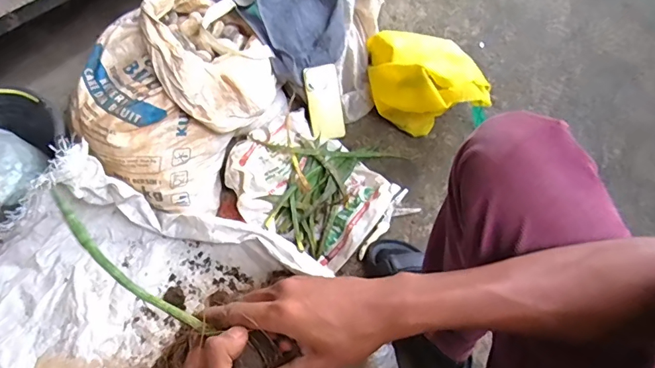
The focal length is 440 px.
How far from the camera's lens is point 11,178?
26.90 inches

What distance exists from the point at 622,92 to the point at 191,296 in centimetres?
107.4

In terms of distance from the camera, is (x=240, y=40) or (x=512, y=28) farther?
(x=512, y=28)

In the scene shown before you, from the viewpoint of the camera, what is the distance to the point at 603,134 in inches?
40.79

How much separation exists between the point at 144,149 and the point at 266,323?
0.544 meters

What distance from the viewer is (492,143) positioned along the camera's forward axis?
0.417m

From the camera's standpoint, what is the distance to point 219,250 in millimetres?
868

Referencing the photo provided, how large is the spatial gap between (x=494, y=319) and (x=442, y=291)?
0.040m

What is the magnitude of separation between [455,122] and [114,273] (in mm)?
883

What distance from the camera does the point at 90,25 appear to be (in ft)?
3.662

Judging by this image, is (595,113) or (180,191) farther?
(595,113)

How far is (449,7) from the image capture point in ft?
4.169

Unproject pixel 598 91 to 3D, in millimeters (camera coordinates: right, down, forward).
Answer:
(635, -221, 1113)

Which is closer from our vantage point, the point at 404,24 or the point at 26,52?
the point at 26,52

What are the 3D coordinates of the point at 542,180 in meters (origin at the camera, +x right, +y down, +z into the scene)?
(0.176, -0.003, 0.387)

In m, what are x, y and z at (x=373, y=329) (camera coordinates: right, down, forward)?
(0.032, 0.107, 0.334)

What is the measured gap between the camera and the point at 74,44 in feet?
3.596

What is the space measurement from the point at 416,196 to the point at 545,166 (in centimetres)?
58.8

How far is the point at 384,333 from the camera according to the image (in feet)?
1.098

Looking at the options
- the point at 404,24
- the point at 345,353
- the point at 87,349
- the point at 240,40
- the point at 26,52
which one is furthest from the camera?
the point at 404,24

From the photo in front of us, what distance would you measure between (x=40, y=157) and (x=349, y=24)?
2.351 ft

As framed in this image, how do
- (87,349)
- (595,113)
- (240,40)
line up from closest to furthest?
(87,349), (240,40), (595,113)

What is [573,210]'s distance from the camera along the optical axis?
1.283ft
